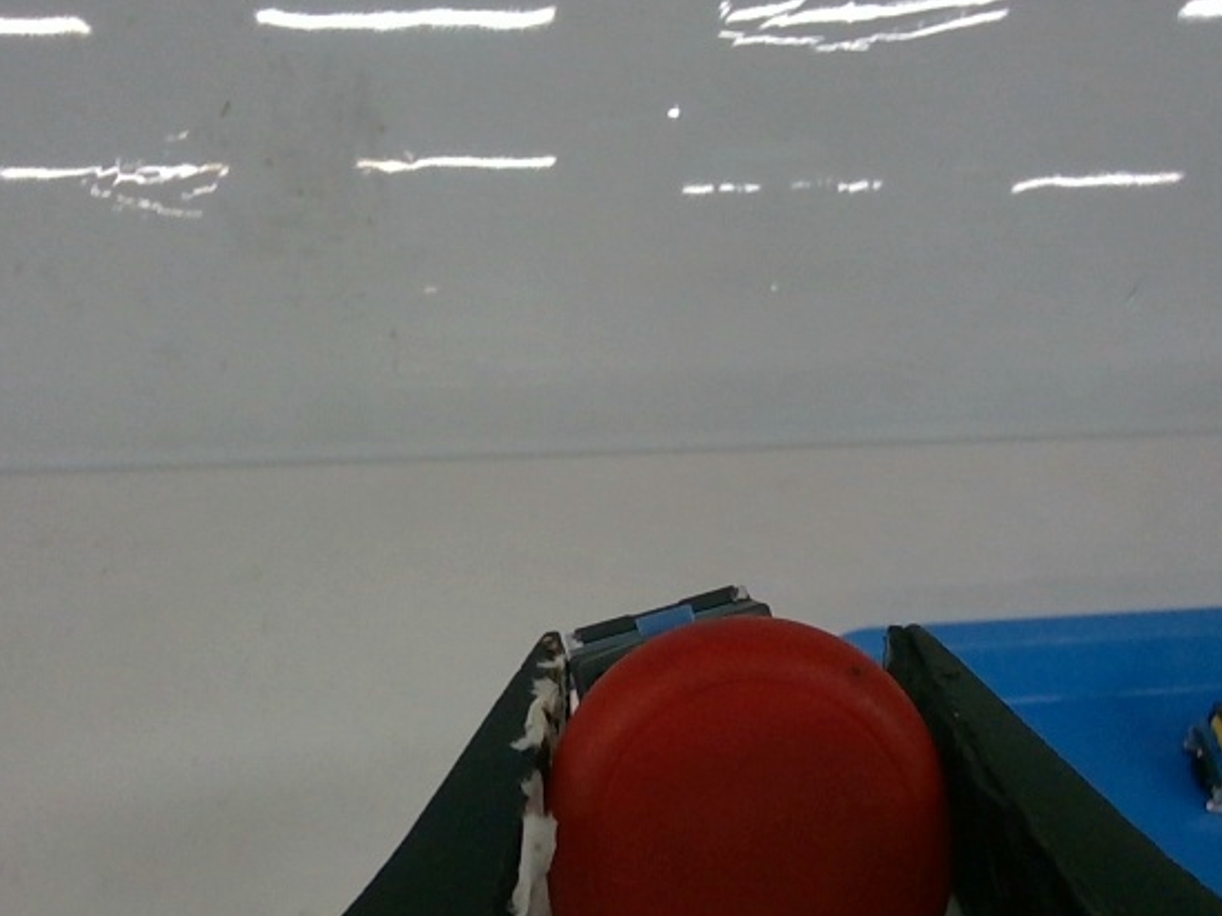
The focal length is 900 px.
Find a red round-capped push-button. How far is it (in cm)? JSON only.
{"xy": [748, 801], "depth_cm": 7.7}
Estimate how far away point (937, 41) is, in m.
0.45
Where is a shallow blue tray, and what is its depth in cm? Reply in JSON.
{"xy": [1112, 686], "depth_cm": 38.7}
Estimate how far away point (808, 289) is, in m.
0.50
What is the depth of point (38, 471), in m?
0.50
